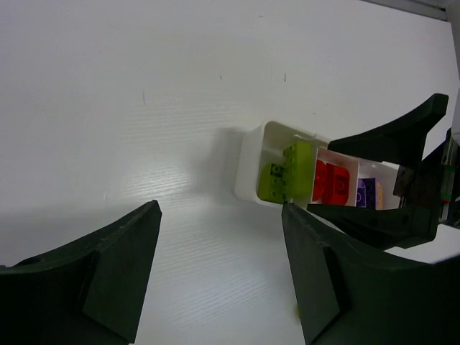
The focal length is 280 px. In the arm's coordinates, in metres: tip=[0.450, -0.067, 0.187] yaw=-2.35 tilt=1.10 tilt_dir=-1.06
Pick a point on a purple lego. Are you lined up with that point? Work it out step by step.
Purple lego: at (361, 187)
Going straight down, the gripper lands at: (150, 213)
Error right in the image ≈ 0.313 m
Error up in the image ≈ 0.038 m
Image right, in the arm's axes = (cos(yaw), sin(yaw)) = (cos(-2.35), sin(-2.35)) = (-0.703, -0.711)
Image up, in the arm's axes = (-sin(yaw), cos(yaw)) = (0.711, -0.703)
Move = error right × image right + error up × image up = 0.313 × (-0.703, -0.711) + 0.038 × (0.711, -0.703) = (-0.193, -0.249) m
New position = tip + move = (0.450, -0.067) + (-0.193, -0.249) = (0.257, -0.316) m
Length of the move = √((-0.193)² + (-0.249)²) = 0.315 m
Lined up (within 0.02 m)? 0.315 ≥ 0.02, so no
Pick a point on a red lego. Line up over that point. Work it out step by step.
Red lego: at (338, 175)
Going straight down, the gripper lands at: (150, 213)
Error right in the image ≈ 0.261 m
Error up in the image ≈ 0.053 m
Image right, in the arm's axes = (cos(yaw), sin(yaw)) = (cos(-2.35), sin(-2.35)) = (-0.703, -0.711)
Image up, in the arm's axes = (-sin(yaw), cos(yaw)) = (0.711, -0.703)
Move = error right × image right + error up × image up = 0.261 × (-0.703, -0.711) + 0.053 × (0.711, -0.703) = (-0.146, -0.223) m
New position = tip + move = (0.450, -0.067) + (-0.146, -0.223) = (0.304, -0.290) m
Length of the move = √((-0.146)² + (-0.223)²) = 0.267 m
Lined up before the move (within 0.02 m)? 0.267 ≥ 0.02, so no
